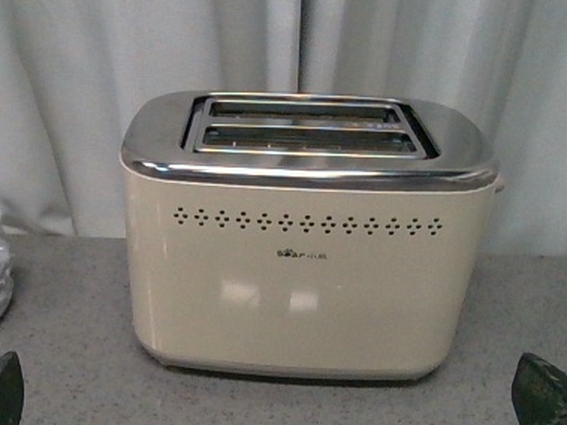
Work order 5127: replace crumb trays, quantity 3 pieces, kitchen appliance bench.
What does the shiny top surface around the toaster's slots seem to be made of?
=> Polished metal
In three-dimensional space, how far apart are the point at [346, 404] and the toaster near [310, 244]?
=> 13.6cm.
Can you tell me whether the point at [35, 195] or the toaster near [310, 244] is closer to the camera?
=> The toaster near [310, 244].
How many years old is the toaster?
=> The photo can't show how old the toaster is, so I can't tell.
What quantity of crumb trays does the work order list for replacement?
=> The work order lists 3 pieces.
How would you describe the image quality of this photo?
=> The photo is slightly soft and grainy, but the main object is still clear.
